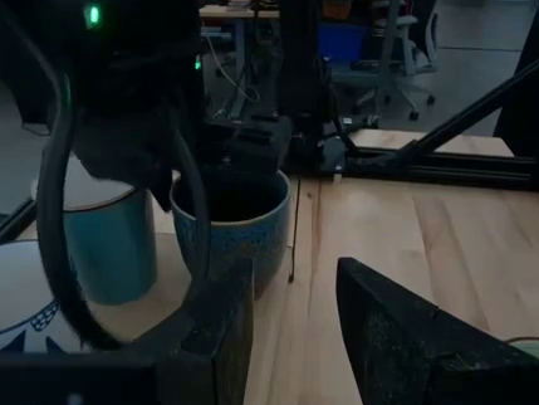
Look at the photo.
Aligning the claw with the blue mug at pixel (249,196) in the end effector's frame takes 23 millimetres to the left and 52 millimetres down.
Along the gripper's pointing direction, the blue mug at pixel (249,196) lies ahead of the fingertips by 228 millimetres.
